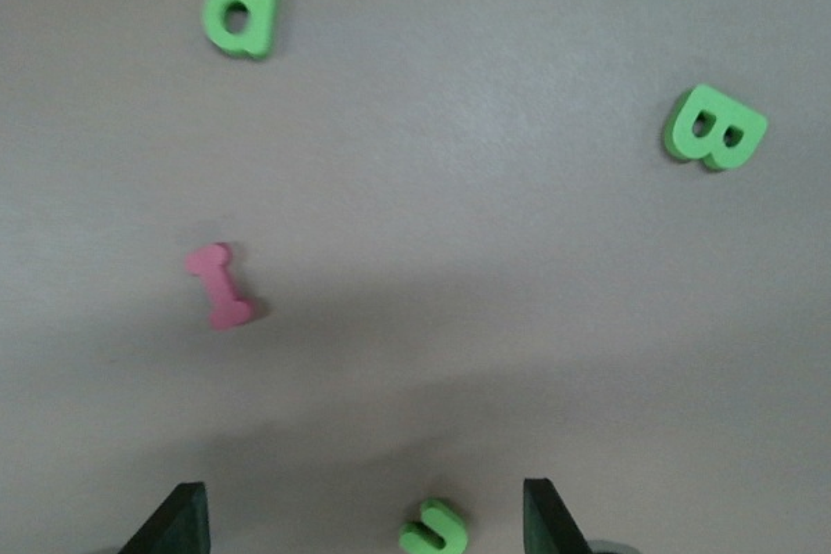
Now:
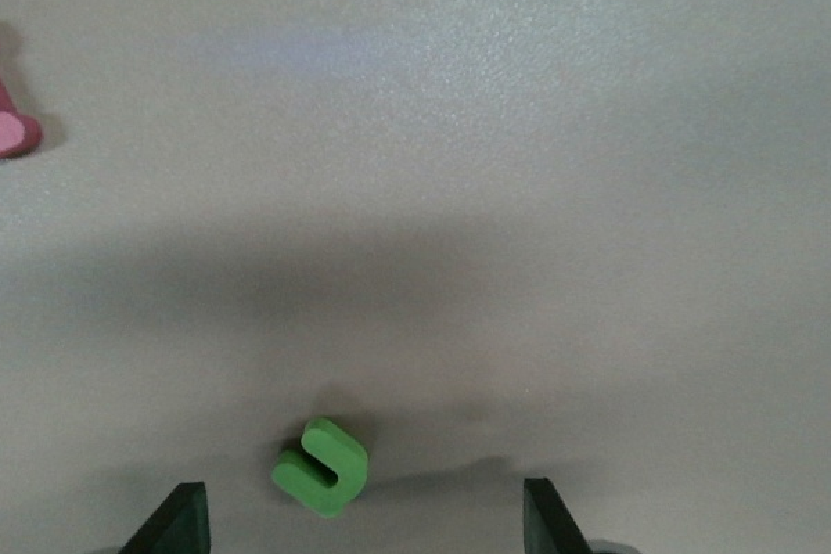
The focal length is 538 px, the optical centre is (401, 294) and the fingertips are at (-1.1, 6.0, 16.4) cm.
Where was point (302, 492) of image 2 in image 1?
[420, 553]
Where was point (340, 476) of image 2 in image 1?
[448, 542]
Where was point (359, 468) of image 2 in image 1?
[461, 536]
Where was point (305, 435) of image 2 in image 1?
[424, 512]
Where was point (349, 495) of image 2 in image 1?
out of view
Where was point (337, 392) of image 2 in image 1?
[444, 481]
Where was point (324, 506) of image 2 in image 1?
out of view
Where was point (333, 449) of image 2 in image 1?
[443, 522]
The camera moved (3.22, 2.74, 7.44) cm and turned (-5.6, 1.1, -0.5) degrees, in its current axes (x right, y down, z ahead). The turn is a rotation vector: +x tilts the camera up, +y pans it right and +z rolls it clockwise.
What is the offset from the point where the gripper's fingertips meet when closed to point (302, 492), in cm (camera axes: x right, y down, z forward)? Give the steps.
Same point in image 1: (420, 553)
Lens distortion: small
With the camera's turn undone = (420, 553) rotated by (5.6, -1.1, 0.5) degrees = (407, 491)
Disparity in x = 407 - 302 = 105 px
Pixels from centre = 407 - 401 = 6 px
Depth = (focal length * move right - pixels from centre * move ahead) / disparity = (538 * 3.22 - 6 * 7.44) / 105 = (1732.36 - 44.64) / 105 = 1687.72 / 105 = 16.1 cm
Right of the camera = (x - centre x) * depth / focal length = (302 - 401) * 16.1 / 538 = -3.0 cm
Down from the camera = (y - centre y) * depth / focal length = (492 - 294) * 16.1 / 538 = 5.9 cm
From the fingertips = (right, down, depth) - fingertips = (-3.0, 5.9, 16.1) - (-1.1, 6.0, 16.4) = (-1.9, -0.1, -0.3) cm
Between the fingers? yes
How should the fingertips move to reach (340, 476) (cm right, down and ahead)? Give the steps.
Same point in image 1: (448, 542)
Lens distortion: small
With the camera's turn undone = (448, 542) rotated by (5.6, -1.1, 0.5) degrees = (434, 481)
Disparity in x = 434 - 340 = 94 px
Pixels from centre = 434 - 401 = 33 px
Depth = (focal length * move right - pixels from centre * move ahead) / disparity = (538 * 3.22 - 33 * 7.44) / 94 = (1732.36 - 245.52) / 94 = 1486.84 / 94 = 15.8 cm
Right of the camera = (x - centre x) * depth / focal length = (340 - 401) * 15.8 / 538 = -1.8 cm
Down from the camera = (y - centre y) * depth / focal length = (476 - 294) * 15.8 / 538 = 5.3 cm
From the fingertips = (right, down, depth) - fingertips = (-1.8, 5.3, 15.8) - (-1.1, 6.0, 16.4) = (-0.7, -0.7, -0.6) cm
Between the fingers? yes
